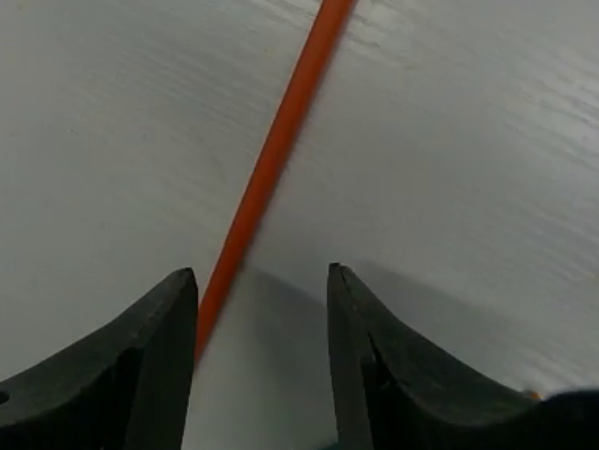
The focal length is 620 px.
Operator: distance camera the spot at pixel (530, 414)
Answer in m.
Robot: 0.04m
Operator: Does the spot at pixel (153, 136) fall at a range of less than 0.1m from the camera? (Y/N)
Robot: N
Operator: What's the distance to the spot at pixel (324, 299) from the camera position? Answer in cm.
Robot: 17cm
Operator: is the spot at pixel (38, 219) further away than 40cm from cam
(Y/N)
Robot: N
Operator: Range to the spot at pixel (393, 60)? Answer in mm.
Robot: 152mm
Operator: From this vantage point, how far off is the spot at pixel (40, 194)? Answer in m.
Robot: 0.18m
